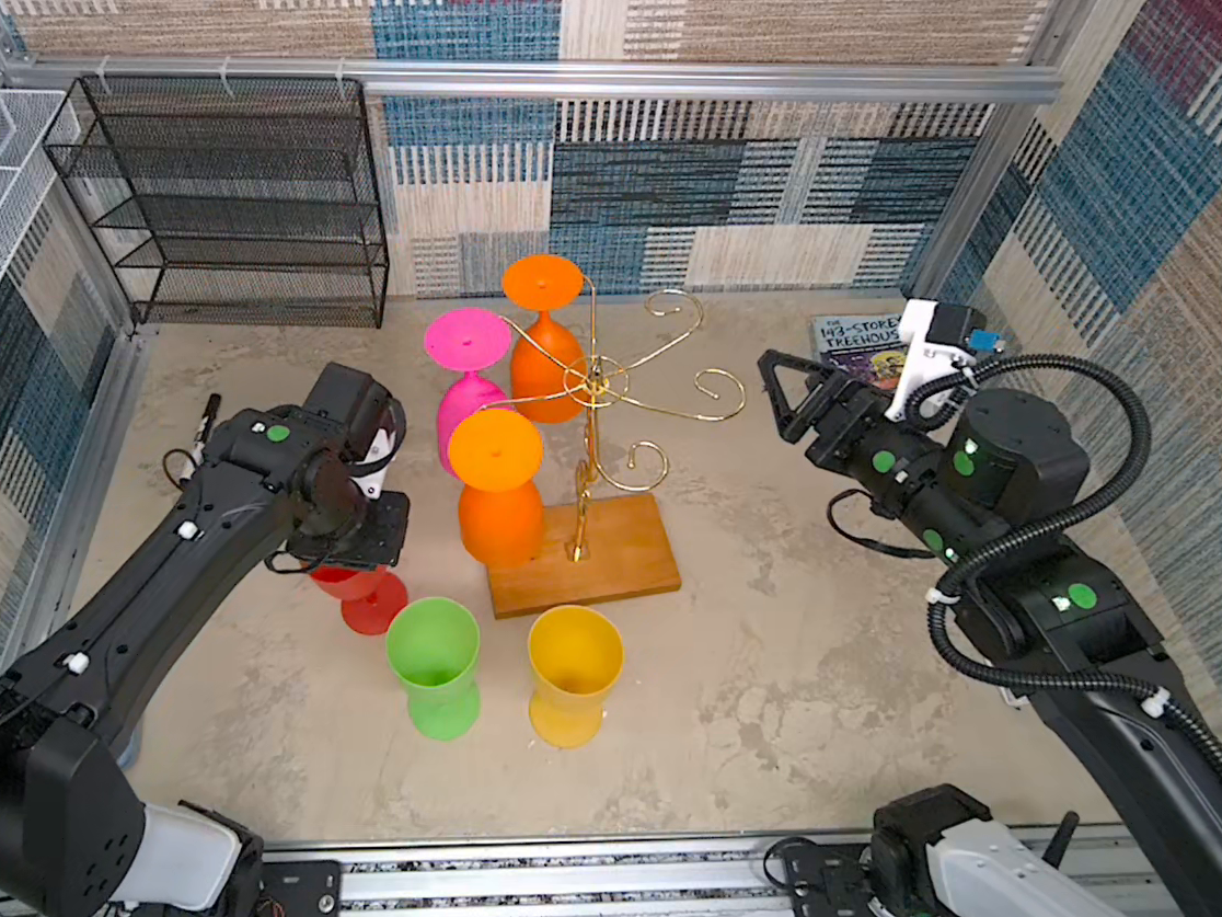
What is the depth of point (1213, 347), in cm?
76.4
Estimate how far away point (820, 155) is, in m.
1.099
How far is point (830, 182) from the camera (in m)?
1.133
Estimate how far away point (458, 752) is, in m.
0.850
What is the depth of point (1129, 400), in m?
0.527
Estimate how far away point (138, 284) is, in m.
1.221
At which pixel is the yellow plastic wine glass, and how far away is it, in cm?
(576, 652), 79.2 cm
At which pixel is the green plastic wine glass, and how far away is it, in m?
(434, 643), 0.793 m
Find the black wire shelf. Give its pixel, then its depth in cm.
(217, 202), 112.5 cm
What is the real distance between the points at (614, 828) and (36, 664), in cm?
57.5
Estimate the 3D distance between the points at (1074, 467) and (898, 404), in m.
0.127
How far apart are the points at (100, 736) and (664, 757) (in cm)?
59.1
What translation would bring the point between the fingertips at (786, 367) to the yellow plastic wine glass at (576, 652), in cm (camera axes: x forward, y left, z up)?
10.5, 16.3, -27.0
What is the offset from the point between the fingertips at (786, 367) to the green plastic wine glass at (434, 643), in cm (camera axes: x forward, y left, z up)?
10.6, 29.9, -26.1
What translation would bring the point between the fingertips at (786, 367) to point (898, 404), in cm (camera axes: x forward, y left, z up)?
-9.8, -4.5, -2.8
